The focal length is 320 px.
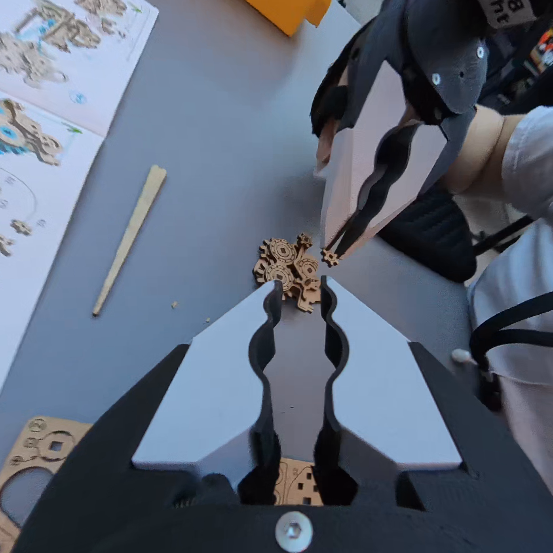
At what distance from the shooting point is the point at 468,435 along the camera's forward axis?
0.062 m

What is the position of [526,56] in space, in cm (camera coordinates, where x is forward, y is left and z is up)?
(212.4, -165.0, 142.6)

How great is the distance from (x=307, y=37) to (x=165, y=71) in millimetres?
246

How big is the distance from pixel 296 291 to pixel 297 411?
0.078 metres

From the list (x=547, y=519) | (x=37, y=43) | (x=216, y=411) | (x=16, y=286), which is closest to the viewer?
(x=547, y=519)

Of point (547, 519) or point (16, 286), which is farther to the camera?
point (16, 286)

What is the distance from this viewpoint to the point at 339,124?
184mm

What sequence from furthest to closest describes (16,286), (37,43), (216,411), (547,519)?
(37,43) > (16,286) > (216,411) > (547,519)

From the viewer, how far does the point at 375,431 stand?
0.212 ft

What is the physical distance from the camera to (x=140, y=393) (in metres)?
0.080

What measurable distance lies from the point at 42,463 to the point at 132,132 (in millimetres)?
188

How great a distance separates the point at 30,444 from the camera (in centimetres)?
12.3

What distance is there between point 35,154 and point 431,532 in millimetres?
216

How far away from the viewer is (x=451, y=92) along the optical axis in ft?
0.636

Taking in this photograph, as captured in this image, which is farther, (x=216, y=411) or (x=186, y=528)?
(x=216, y=411)

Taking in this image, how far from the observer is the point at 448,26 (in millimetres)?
187

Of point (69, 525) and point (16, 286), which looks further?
point (16, 286)

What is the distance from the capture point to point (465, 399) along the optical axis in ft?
0.230

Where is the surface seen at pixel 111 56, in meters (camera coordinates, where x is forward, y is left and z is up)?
(0.238, 0.107, 0.142)

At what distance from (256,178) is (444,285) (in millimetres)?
229

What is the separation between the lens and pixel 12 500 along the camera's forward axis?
0.379ft

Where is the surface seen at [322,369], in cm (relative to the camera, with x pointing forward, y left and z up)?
(20.7, -3.2, -6.3)

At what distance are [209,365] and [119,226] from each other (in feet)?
0.423
